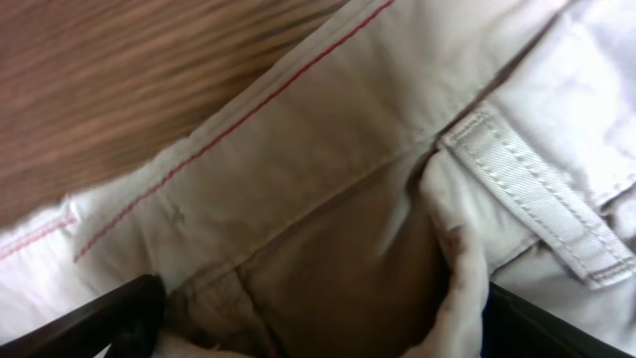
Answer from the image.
Q: What depth would a depth sensor at the camera report for the waistband @ column 297, row 129?
A: 9.3 centimeters
Q: The waistband @ column 297, row 129 — how much sideways and how much up or down to line up?
A: Left 0.5 centimeters / up 4.4 centimeters
